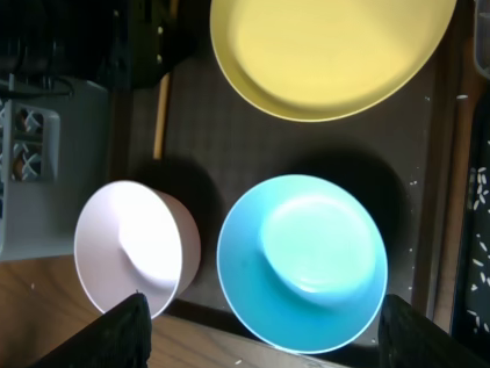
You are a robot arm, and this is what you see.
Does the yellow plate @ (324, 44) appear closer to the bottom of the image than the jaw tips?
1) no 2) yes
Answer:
1
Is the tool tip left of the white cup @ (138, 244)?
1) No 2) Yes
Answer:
1
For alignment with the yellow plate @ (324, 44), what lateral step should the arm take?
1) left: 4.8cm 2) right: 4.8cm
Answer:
2
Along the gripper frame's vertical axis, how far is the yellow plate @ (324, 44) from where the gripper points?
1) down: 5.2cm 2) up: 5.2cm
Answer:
2
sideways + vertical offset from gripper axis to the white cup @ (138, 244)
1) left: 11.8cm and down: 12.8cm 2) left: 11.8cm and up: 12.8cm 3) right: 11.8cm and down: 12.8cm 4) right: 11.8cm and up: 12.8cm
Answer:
1
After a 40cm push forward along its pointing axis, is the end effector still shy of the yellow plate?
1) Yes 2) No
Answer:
2
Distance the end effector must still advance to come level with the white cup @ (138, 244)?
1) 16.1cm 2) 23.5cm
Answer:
2
